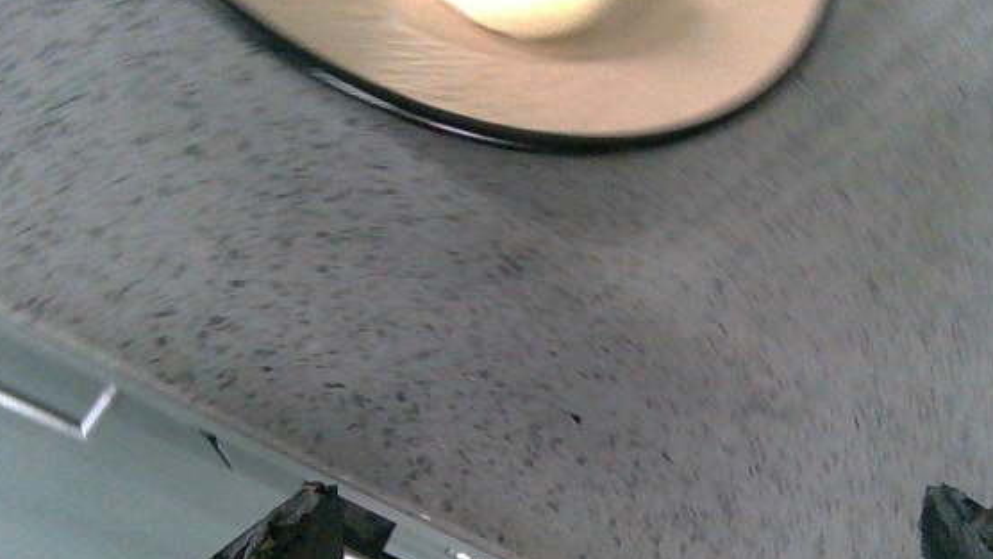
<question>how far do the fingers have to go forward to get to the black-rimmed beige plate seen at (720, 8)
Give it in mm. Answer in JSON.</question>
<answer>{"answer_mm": 157}</answer>
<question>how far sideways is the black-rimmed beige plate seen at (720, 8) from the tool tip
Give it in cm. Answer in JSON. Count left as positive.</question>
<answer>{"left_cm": -3.9}</answer>
